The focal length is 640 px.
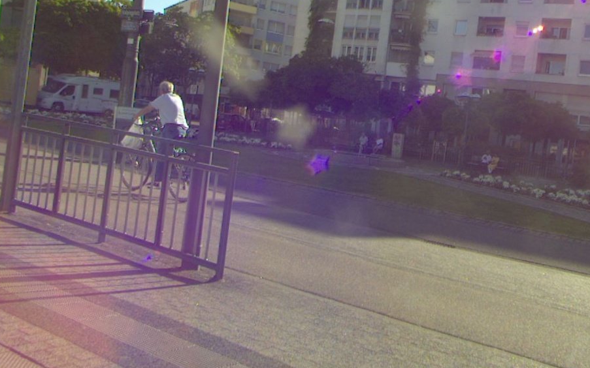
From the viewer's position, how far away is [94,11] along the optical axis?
49.5 metres

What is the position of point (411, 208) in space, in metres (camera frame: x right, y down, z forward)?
(2.35, 0.47, 12.75)

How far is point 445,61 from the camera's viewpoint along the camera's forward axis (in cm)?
5562

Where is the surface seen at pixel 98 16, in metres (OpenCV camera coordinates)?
(-14.53, -12.14, 49.56)

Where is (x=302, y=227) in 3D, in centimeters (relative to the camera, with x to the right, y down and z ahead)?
(14, 59, 920)

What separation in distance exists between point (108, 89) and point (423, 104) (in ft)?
76.7

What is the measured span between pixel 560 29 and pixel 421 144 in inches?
730

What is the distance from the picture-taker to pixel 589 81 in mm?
48093

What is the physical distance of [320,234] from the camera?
866cm

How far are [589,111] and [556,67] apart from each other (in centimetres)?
820

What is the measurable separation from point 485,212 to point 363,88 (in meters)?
23.5

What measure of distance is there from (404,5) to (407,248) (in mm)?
54623

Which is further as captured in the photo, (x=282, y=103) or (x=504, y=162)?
(x=282, y=103)

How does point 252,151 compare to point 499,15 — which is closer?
point 252,151

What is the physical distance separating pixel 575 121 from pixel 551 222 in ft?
134

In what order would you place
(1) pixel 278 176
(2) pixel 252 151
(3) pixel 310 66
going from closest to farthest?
(1) pixel 278 176, (2) pixel 252 151, (3) pixel 310 66

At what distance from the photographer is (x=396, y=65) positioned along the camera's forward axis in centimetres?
5804

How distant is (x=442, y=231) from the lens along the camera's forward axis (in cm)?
1079

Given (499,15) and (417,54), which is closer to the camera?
(499,15)

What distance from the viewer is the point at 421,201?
1408 centimetres

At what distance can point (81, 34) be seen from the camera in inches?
1894

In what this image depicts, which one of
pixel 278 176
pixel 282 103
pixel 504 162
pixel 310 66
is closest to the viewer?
pixel 278 176

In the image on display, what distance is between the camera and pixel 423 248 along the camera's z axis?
29.0ft
